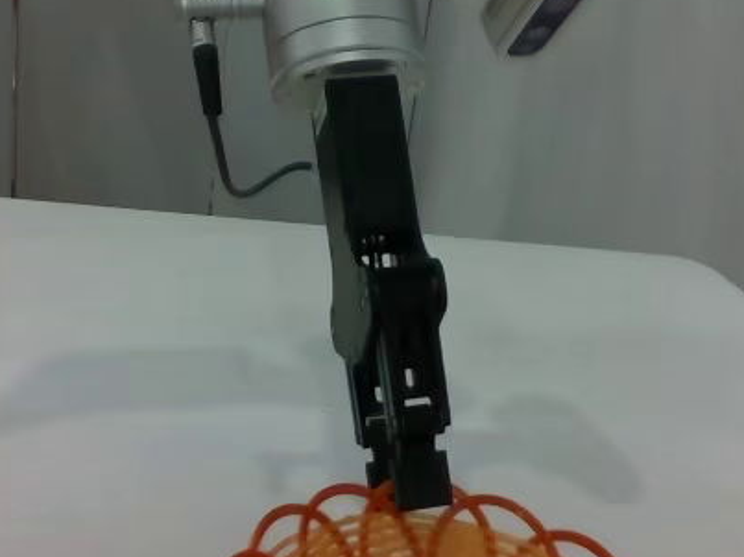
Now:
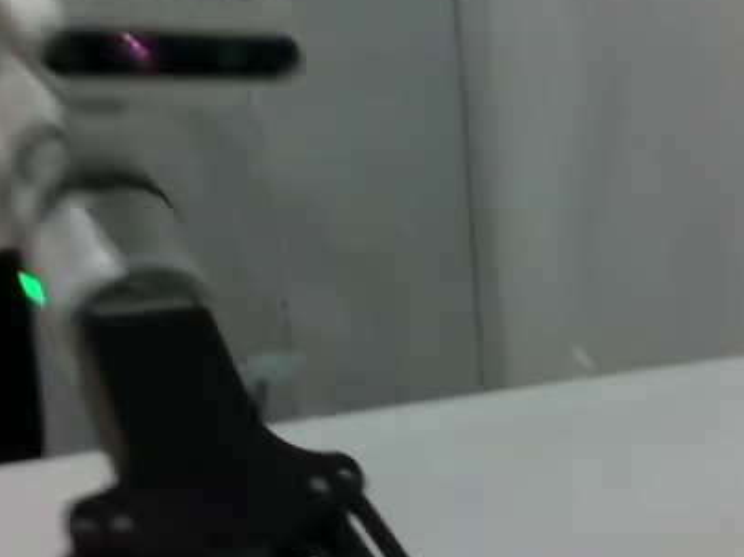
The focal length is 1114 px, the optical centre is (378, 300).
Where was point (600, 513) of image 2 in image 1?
[468, 336]
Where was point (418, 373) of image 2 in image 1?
hidden
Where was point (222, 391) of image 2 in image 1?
moved
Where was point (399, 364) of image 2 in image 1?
hidden
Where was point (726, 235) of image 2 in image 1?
[632, 159]
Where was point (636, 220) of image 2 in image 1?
[557, 136]
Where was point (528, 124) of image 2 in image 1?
[481, 31]
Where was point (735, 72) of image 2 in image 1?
[675, 11]
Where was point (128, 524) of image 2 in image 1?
moved
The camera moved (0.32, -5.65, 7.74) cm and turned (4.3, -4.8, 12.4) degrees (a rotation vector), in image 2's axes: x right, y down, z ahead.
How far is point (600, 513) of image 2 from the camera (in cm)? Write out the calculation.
Match in image 1: (468, 336)
Lens distortion: small
With the camera's turn undone = (468, 336) rotated by (-4.3, 4.8, -12.4) degrees = (578, 390)
Disparity in y = 390 − 513 = -123 px
Pixels from centre = 390 − 300 = 90 px
Depth = (focal length × move down − pixels from centre × move ahead) ÷ disparity = (1114 × (-5.65) − 90 × 7.74) ÷ (-123) = (-6294.1 − 696.6) ÷ (-123) = -6990.7 ÷ (-123) = 56.8 cm
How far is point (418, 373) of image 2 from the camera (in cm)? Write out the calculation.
Match in image 1: hidden, so can't triangulate
Depth ≈ 169.3 cm
